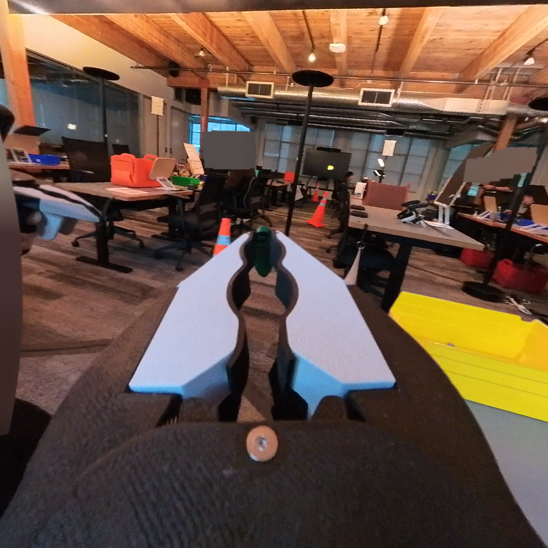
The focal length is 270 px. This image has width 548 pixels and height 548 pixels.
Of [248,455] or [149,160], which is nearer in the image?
[248,455]

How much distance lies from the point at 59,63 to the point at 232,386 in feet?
22.73

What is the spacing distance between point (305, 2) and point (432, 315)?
311.6 centimetres

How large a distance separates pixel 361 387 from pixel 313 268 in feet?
0.16

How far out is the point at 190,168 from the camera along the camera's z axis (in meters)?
3.67

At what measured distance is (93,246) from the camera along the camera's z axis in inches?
110.79

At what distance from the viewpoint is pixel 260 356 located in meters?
1.61

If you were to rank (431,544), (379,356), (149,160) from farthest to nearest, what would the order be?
(149,160)
(379,356)
(431,544)

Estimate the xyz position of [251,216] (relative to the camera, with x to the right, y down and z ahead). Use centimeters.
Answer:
(-30.5, -78.5, 356.7)

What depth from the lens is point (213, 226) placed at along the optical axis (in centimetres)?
279.7

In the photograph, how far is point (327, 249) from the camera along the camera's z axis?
3.85 m

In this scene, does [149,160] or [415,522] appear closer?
[415,522]

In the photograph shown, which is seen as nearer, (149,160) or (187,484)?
(187,484)

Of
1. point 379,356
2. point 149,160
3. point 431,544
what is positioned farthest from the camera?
point 149,160

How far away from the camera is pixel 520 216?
3522 millimetres

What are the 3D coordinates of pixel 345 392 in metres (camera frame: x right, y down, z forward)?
(0.017, 0.028, 0.066)

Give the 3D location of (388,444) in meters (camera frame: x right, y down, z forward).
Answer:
(0.021, 0.031, 0.053)

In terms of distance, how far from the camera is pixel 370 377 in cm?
6.8

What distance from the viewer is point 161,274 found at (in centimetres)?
241.4

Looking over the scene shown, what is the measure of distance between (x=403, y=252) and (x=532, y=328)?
1.17 m

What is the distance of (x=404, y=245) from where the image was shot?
1704mm

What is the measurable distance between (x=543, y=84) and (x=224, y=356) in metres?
7.78
